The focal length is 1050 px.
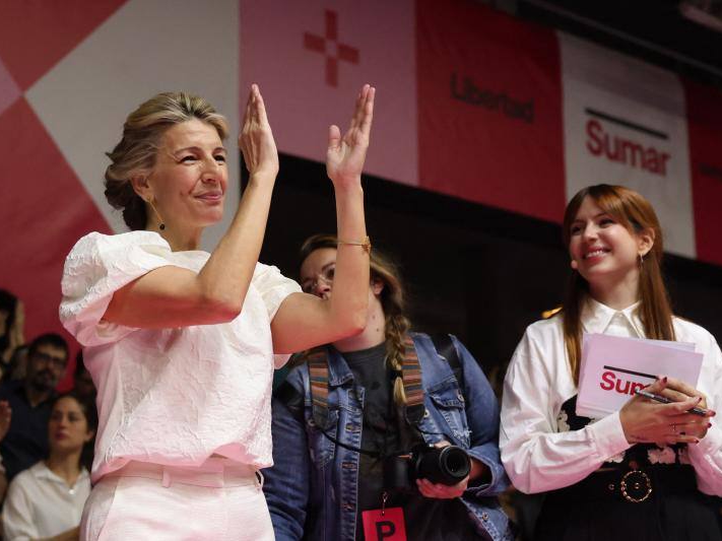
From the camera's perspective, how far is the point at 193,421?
183cm

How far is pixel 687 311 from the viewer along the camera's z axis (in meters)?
8.28

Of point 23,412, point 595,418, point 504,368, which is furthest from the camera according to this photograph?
point 504,368

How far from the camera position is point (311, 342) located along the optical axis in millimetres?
2142

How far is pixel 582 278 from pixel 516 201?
2.81 metres

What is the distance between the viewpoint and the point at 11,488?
3.89m

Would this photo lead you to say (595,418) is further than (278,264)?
No

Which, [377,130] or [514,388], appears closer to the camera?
[514,388]

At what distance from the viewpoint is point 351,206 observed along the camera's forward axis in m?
2.18

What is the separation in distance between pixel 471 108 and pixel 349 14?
2.92ft

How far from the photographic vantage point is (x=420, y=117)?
17.6 feet

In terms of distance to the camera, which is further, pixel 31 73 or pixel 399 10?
pixel 399 10

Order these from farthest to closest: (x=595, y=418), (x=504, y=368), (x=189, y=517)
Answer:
(x=504, y=368) → (x=595, y=418) → (x=189, y=517)

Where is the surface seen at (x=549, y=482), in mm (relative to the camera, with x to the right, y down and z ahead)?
(462, 519, 2580)

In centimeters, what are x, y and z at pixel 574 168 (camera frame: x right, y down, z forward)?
(122, -58, 603)

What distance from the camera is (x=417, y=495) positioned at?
2681 mm

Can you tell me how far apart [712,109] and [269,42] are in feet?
11.0

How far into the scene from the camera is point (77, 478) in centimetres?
408

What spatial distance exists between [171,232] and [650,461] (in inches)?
52.3

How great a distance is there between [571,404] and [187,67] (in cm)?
259

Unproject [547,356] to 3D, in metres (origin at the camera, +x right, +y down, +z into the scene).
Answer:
(0.49, 0.23, 2.78)

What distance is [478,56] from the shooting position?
5759 mm

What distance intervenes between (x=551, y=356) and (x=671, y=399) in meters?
0.39
